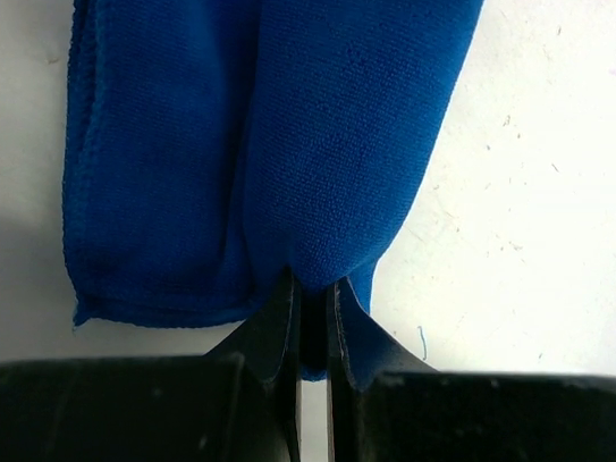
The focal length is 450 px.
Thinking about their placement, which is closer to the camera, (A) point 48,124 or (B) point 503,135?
(A) point 48,124

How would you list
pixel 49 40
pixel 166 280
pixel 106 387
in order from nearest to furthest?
1. pixel 106 387
2. pixel 49 40
3. pixel 166 280

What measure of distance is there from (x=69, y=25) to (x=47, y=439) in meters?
0.138

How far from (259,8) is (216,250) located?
8.7cm

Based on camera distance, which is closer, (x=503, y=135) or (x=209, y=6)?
(x=209, y=6)

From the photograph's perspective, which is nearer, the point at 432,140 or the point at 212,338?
the point at 432,140

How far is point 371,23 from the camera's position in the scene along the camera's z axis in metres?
0.128

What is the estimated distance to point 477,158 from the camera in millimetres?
242

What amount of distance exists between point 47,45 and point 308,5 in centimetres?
7.8

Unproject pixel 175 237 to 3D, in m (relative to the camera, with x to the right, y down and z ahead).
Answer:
(-0.046, 0.002, 0.156)

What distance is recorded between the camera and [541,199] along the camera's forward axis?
285 mm

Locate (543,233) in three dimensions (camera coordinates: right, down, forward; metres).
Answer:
(0.159, 0.002, 0.295)

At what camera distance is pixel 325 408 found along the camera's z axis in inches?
8.85

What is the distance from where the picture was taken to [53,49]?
0.436ft

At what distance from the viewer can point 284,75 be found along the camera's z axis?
0.135 m

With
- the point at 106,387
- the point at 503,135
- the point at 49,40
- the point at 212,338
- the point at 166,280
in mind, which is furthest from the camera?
the point at 503,135

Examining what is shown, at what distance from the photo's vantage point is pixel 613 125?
31.2 centimetres

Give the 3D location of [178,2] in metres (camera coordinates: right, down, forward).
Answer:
(-0.040, -0.070, 0.137)

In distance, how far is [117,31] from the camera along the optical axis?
0.429 ft

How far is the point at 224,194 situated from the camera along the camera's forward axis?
0.534ft

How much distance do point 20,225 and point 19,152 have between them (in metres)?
0.022

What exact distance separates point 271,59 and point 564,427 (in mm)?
130

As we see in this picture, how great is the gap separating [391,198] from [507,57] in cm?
15.4
